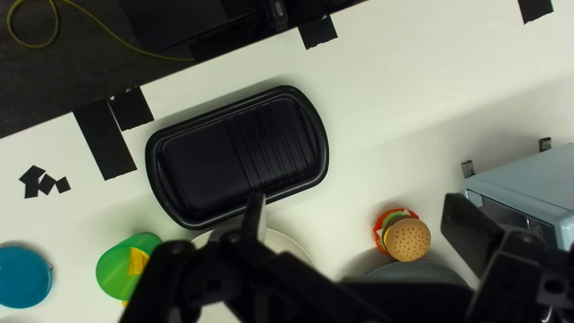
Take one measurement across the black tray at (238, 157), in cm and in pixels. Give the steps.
Real span ≈ 25.7 cm
Edges: (153, 191), (323, 125)
Apparent span = √((323 − 153)² + (191 − 125)²) = 182 px
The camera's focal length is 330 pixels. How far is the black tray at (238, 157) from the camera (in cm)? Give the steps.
Distance from the camera = focal length × real span ÷ apparent span = 330 × 25.7 ÷ 182 = 46.6 cm
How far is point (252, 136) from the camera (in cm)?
48.5
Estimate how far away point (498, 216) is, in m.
0.459
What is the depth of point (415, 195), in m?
0.533
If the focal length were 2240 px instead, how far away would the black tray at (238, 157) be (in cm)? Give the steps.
Distance from the camera = focal length × real span ÷ apparent span = 2240 × 25.7 ÷ 182 = 316.3 cm
